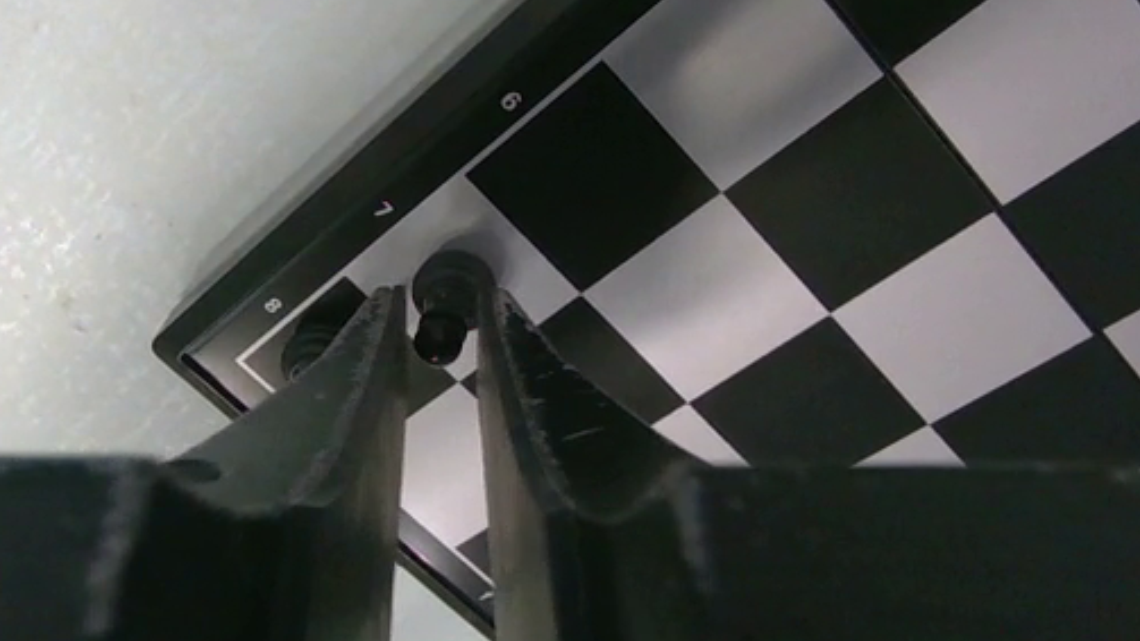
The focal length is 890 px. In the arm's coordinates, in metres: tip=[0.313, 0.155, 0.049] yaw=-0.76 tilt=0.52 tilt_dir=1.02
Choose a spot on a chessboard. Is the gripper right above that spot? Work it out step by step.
Chessboard: at (807, 155)
Going straight down, the gripper lands at: (450, 268)
Offset right in the picture ≈ 0.061 m
Offset up in the picture ≈ 0.023 m
Picture right, in the arm's axes = (cos(yaw), sin(yaw)) = (cos(-0.76), sin(-0.76)) = (0.725, -0.689)
Picture up, in the arm's axes = (-sin(yaw), cos(yaw)) = (0.689, 0.725)
Move = offset right × picture right + offset up × picture up = 0.061 × (0.725, -0.689) + 0.023 × (0.689, 0.725) = (0.060, -0.025) m
New position = tip + move = (0.313, 0.155) + (0.060, -0.025) = (0.373, 0.130) m
Length of the move = √(0.060² + (-0.025)²) = 0.065 m
Lined up (within 0.02 m)? 0.065 ≥ 0.02, so no
